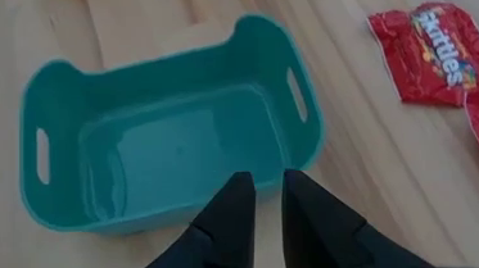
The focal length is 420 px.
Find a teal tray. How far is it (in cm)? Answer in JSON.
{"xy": [175, 121], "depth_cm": 27.9}
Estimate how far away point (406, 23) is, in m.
0.286
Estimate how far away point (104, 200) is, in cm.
25.9
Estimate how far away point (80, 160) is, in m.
0.268
